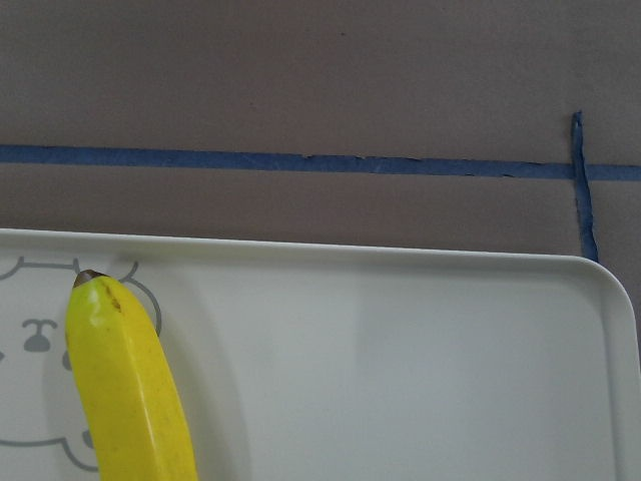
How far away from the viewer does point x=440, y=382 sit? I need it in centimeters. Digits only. 24.4
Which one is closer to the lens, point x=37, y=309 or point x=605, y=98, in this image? point x=37, y=309
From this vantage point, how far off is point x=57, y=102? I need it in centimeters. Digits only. 25.0
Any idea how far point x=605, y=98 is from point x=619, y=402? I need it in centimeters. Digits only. 18.3
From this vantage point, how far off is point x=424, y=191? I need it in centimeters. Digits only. 26.5
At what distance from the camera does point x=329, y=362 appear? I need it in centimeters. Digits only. 23.9
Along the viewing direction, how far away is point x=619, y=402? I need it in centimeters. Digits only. 25.1
